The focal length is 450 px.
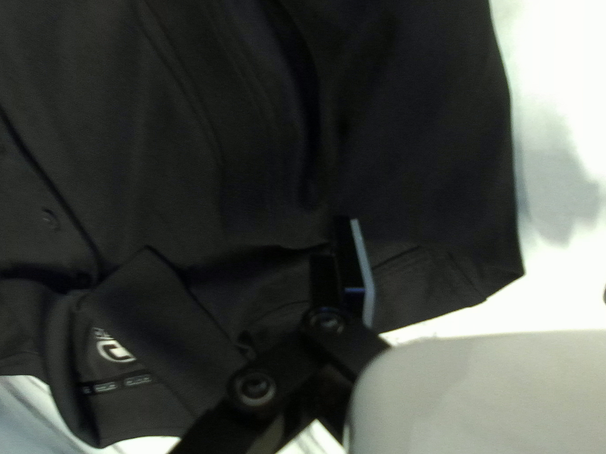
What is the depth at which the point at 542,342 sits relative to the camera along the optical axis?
7.6cm

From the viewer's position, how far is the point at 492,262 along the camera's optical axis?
18.2cm

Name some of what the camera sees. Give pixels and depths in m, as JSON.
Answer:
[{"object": "sleeve", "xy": [435, 201], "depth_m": 0.177}]

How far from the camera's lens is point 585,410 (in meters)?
0.065

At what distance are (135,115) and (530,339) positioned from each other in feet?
0.612

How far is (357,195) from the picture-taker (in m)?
0.183

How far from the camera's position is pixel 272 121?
18.3 cm

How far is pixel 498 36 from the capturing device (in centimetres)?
15.1

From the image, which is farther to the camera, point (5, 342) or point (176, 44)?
point (5, 342)

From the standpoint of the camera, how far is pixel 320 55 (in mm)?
167

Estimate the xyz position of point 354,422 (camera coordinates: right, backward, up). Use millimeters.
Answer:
(8, -70, -30)

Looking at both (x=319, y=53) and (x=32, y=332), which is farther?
(x=32, y=332)

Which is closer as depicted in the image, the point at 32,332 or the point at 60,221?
the point at 60,221

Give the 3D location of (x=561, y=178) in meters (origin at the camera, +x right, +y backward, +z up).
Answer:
(0.092, -0.165, 0.017)

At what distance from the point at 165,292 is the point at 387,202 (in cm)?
12.9

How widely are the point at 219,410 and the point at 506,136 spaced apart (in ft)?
0.440

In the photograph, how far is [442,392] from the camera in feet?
0.224

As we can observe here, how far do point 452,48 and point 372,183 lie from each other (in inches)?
2.15
